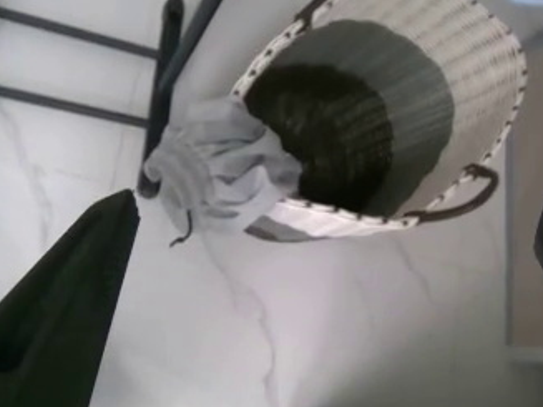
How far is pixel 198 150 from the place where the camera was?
1.816ft

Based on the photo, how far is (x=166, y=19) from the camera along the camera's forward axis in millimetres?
1058

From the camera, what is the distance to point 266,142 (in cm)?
62.4

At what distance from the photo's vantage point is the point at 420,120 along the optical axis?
3.275ft

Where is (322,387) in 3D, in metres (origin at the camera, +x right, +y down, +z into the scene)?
(0.106, 0.378, 1.084)

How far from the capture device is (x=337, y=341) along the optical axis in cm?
111.3

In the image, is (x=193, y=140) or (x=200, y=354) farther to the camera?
(x=200, y=354)

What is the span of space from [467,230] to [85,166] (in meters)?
0.88

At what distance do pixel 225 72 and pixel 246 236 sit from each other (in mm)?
341

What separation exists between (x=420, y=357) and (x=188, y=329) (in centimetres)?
53.3

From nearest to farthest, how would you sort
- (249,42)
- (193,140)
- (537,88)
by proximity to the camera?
(193,140) → (249,42) → (537,88)

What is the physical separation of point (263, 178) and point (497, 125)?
41.9cm

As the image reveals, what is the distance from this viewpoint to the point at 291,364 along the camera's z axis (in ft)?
3.50

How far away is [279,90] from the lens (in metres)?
1.08

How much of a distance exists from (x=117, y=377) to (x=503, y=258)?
0.94 metres

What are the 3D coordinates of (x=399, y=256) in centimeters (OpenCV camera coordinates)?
(29.0, 12.1, 120.2)

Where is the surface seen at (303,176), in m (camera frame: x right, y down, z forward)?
(0.067, -0.055, 1.121)

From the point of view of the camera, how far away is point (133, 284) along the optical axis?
98.4cm

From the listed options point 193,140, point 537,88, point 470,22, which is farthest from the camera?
point 537,88

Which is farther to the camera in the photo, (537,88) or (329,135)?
(537,88)

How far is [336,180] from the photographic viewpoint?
3.726ft

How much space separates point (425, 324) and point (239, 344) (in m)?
0.44

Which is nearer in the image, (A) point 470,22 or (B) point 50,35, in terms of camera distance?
(A) point 470,22
